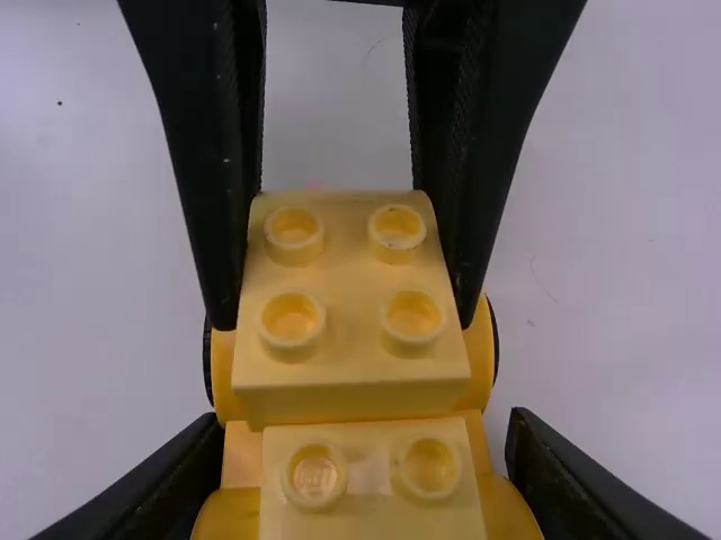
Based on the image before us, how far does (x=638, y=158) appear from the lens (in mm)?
167

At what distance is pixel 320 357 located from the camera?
0.065 metres

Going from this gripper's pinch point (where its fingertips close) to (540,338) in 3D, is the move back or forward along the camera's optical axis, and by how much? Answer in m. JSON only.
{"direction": "forward", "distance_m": 0.028}

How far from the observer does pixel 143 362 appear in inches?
4.40

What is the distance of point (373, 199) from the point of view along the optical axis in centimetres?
8.2

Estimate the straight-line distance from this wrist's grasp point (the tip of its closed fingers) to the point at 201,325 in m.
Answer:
0.054

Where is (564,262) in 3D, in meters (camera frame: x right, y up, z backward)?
(0.063, 0.004, -0.138)

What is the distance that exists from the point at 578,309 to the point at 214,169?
11.1 cm

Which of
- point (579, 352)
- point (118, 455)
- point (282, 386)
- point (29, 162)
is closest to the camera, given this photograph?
point (282, 386)

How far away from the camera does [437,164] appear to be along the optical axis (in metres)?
0.089

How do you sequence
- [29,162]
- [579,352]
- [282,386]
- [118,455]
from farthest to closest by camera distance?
[29,162], [579,352], [118,455], [282,386]

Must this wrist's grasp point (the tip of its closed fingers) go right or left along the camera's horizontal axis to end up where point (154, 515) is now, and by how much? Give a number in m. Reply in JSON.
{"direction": "left", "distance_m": 0.031}

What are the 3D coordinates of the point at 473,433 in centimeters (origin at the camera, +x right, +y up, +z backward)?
(2.0, -2.8, -7.9)

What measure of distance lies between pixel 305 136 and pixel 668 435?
0.143m

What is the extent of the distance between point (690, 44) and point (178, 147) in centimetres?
26.0

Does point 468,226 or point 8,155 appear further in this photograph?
point 8,155

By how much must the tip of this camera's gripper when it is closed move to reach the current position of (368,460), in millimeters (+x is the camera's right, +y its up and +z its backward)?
(0, 7, 28)

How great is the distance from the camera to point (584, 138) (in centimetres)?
17.1

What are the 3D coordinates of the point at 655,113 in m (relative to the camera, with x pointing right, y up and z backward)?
(0.122, 0.068, -0.183)

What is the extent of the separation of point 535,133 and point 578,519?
5.69 inches

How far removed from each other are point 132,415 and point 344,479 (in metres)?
0.067

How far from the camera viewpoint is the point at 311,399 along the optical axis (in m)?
0.065

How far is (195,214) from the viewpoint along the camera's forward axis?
2.48 inches

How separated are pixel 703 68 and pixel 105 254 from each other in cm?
26.2

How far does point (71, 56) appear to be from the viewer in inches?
7.02

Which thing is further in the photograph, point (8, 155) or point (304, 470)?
point (8, 155)

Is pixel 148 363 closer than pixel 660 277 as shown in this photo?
Yes
